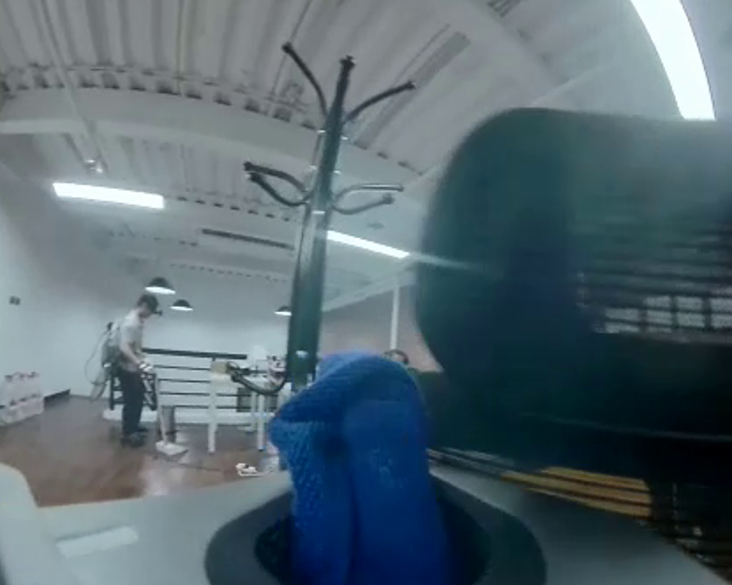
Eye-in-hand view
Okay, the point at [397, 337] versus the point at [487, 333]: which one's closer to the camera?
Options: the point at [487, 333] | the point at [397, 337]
the point at [487, 333]
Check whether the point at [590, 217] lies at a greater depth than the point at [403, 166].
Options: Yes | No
No
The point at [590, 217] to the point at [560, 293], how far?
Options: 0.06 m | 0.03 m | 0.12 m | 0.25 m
0.03 m
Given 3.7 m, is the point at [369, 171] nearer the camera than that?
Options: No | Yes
Yes
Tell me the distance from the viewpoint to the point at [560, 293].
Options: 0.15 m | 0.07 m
0.07 m
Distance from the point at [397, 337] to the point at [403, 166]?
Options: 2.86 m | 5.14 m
2.86 m
